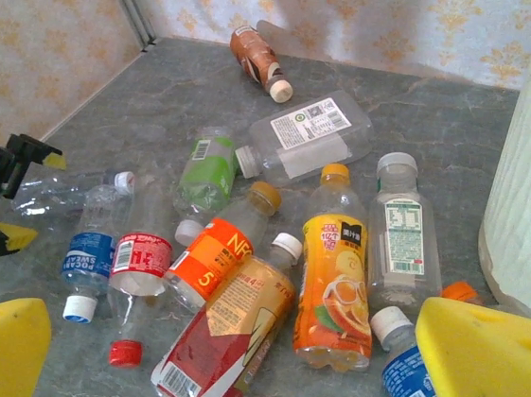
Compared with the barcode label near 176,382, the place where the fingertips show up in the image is higher.
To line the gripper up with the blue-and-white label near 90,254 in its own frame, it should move 16 cm left and 18 cm down.
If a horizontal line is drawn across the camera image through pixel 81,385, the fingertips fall above it.
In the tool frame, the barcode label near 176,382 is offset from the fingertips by 4 cm left, 20 cm down and 12 cm forward.
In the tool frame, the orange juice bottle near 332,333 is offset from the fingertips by 8 cm right, 16 cm down and 14 cm forward.
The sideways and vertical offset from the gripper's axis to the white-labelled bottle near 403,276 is 14 cm right and 14 cm down.
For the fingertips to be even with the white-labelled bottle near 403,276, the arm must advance 17 cm.
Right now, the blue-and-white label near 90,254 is 35 cm from the gripper tips.
